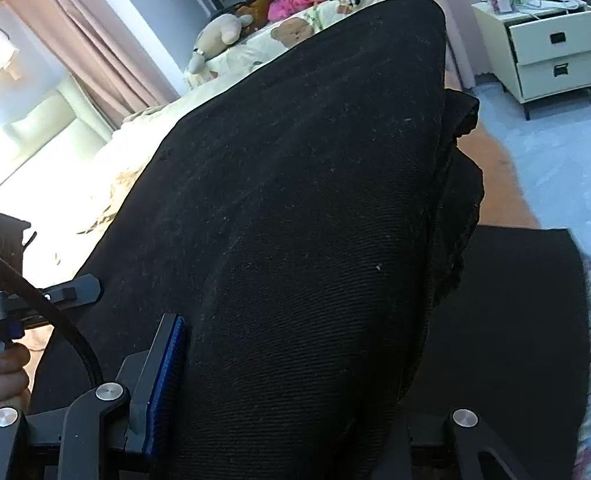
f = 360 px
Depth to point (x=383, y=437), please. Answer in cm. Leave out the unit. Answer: 6.9
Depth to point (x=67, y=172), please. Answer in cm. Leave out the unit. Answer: 158.8
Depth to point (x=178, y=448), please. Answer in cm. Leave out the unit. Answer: 7.3
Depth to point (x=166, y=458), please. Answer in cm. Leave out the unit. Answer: 7.2
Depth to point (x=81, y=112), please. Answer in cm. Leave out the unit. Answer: 170.2
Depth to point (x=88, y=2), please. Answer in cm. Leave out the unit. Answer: 129.7
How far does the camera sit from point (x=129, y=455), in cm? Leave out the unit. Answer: 6.6
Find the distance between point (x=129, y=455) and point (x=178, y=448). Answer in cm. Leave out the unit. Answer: 1.2
